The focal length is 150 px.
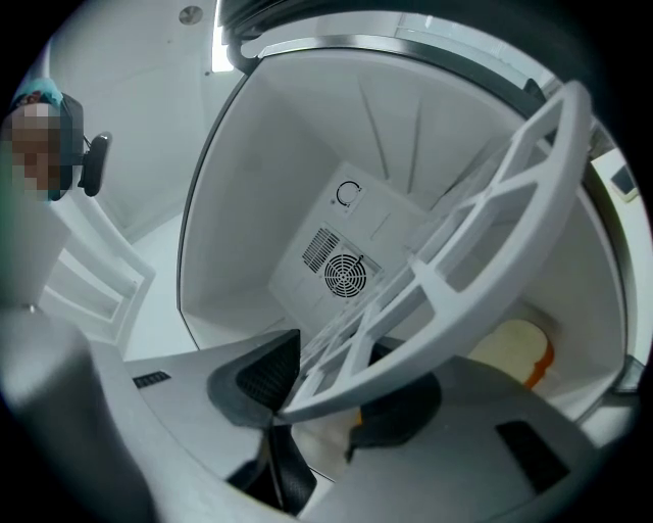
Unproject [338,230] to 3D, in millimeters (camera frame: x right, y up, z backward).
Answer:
(20, 55, -280)

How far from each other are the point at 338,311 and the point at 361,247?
134 millimetres

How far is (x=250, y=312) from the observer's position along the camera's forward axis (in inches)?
11.57

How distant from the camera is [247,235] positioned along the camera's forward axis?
226 mm

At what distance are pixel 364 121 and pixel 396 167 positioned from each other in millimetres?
70

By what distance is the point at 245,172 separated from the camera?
0.506ft

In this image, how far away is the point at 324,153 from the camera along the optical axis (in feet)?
0.72

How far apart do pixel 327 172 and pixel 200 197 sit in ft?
0.67

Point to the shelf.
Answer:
(481, 255)

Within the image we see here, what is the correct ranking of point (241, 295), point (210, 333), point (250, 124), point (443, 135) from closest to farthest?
point (443, 135) < point (250, 124) < point (210, 333) < point (241, 295)

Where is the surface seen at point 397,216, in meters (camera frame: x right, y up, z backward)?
(0.113, 0.071, -0.231)

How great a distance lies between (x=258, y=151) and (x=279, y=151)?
0.03m

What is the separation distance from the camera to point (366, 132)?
0.12 meters

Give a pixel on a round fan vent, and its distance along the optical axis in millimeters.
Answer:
[345,274], 271 millimeters

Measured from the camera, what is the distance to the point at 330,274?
28.9cm

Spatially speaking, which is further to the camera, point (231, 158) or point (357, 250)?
point (357, 250)

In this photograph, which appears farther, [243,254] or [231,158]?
[243,254]

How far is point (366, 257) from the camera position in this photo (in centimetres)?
26.0

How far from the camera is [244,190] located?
0.17 m
